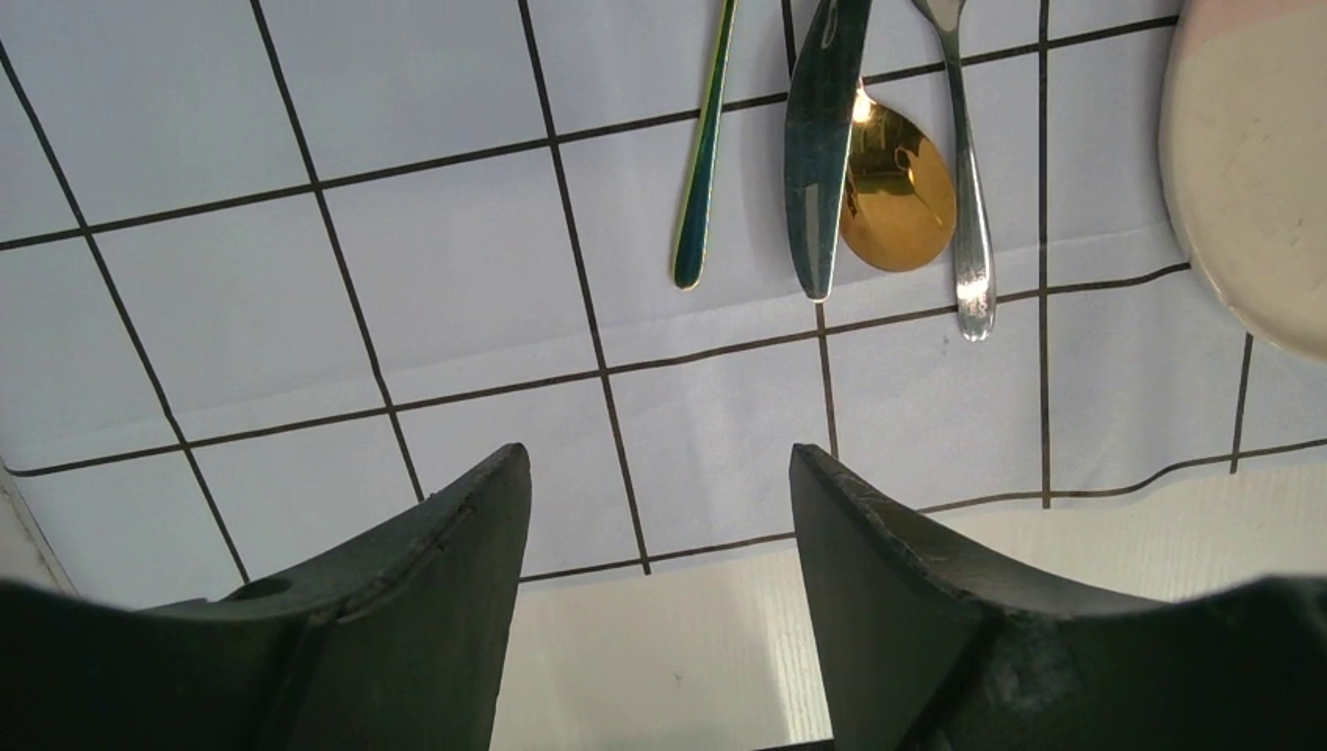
In camera coordinates, the silver fork located at x=974, y=266 has a depth of 24 centimetres.
Taking depth into account, the knife located at x=822, y=93 and the silver fork located at x=974, y=266 are 8 centimetres apart.
The physical width of the gold spoon located at x=900, y=207 comes out to 4 centimetres.
